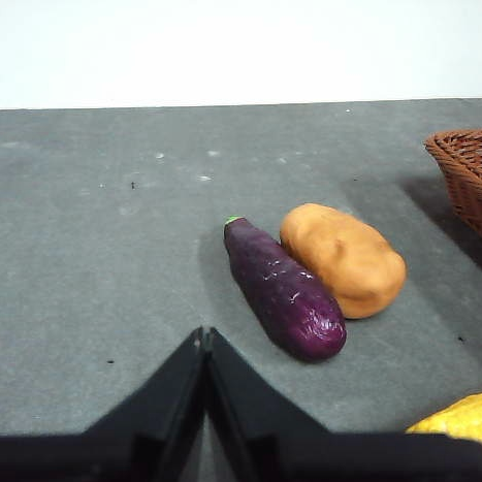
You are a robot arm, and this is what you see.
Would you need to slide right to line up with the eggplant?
yes
